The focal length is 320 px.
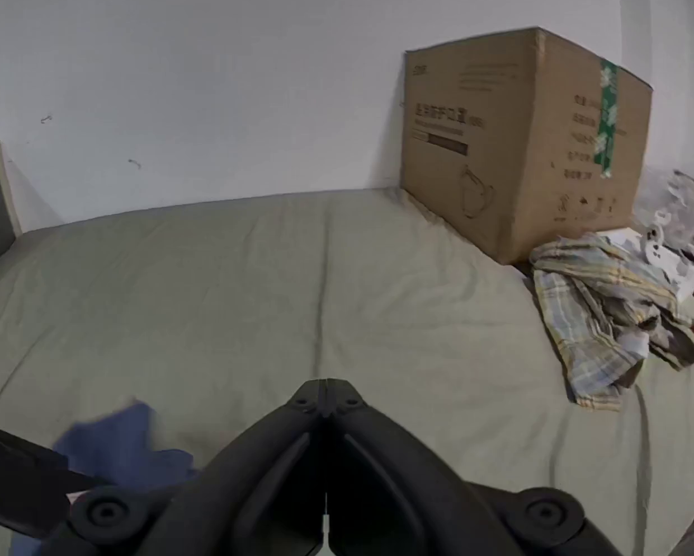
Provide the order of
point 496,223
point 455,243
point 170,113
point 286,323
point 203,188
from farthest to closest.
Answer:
point 203,188 > point 170,113 > point 455,243 > point 496,223 > point 286,323

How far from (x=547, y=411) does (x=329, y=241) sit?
0.540 metres

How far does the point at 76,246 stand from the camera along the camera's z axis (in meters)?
0.672

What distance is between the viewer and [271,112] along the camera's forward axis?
2.935 ft

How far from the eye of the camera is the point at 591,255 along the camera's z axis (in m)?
0.472

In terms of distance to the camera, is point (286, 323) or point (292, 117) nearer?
point (286, 323)

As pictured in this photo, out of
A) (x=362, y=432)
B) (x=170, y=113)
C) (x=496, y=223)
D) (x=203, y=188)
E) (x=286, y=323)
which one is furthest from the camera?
(x=203, y=188)

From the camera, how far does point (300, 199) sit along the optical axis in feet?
3.208

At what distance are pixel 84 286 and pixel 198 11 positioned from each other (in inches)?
33.21

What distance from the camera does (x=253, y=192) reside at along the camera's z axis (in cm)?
101.3

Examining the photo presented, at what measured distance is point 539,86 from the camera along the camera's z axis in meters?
0.453

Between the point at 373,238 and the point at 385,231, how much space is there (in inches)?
2.02

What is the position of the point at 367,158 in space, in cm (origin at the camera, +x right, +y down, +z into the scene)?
(7.4, -41.8, 106.1)

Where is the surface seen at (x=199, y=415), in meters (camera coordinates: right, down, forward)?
(-0.164, 0.160, 0.316)

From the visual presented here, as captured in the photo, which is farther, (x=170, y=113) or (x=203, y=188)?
(x=203, y=188)

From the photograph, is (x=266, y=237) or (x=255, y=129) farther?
(x=255, y=129)

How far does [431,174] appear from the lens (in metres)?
0.902

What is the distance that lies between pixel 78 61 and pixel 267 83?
659mm

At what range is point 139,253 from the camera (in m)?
0.640

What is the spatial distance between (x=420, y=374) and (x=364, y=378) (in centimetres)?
7.2

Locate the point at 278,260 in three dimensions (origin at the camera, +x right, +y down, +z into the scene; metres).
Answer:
(-0.137, -0.035, 0.628)

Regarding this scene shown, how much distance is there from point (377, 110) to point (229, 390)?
97.6cm

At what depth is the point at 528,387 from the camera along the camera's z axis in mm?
361
